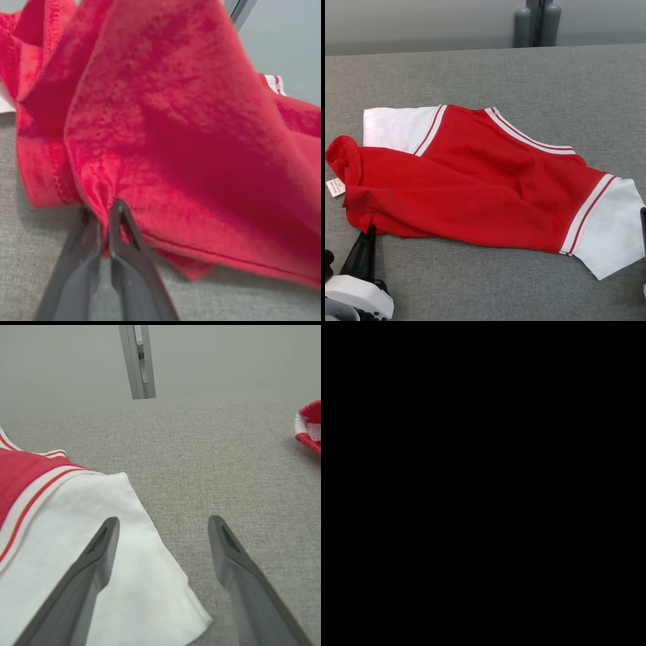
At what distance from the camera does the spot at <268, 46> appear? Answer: The camera is 28.0 in from the spot at <268, 46>.
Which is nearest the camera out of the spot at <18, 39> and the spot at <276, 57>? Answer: The spot at <18, 39> is closest.
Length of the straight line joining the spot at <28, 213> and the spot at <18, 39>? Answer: Straight line: 3.9 in.
